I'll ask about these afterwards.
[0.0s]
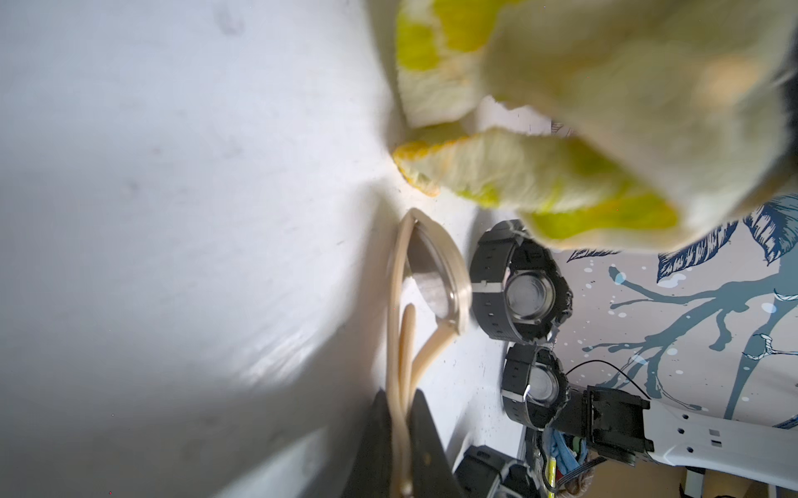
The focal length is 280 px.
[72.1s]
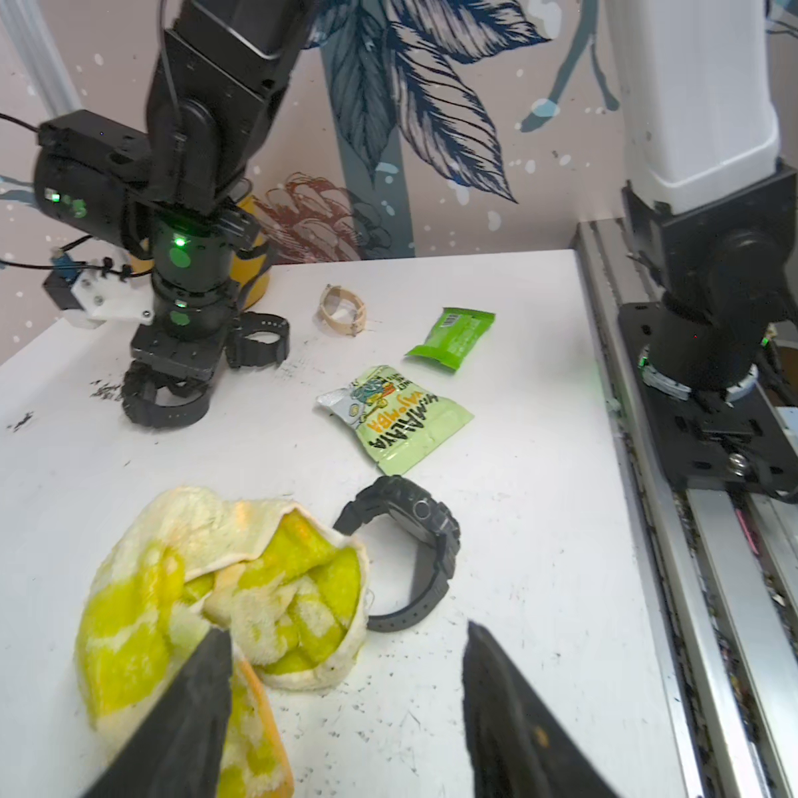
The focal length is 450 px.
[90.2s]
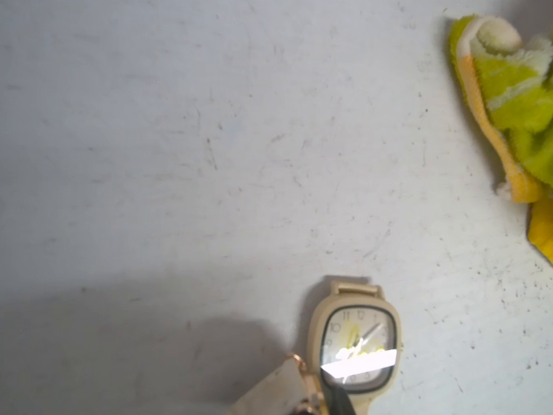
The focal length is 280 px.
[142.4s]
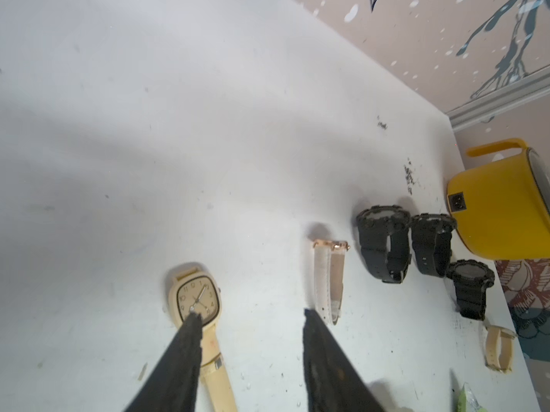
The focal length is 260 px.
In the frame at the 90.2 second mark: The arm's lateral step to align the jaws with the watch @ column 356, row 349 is 1.6 centimeters right.
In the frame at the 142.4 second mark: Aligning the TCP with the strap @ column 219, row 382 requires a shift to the left.
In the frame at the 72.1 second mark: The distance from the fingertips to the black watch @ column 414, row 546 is 20.3 centimeters.
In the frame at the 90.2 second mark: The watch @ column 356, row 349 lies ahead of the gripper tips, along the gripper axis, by 0.9 centimeters.
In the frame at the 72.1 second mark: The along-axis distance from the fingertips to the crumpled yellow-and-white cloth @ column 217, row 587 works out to 8.6 centimeters.
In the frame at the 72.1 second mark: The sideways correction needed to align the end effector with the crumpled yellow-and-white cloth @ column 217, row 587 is 5.9 centimeters left.
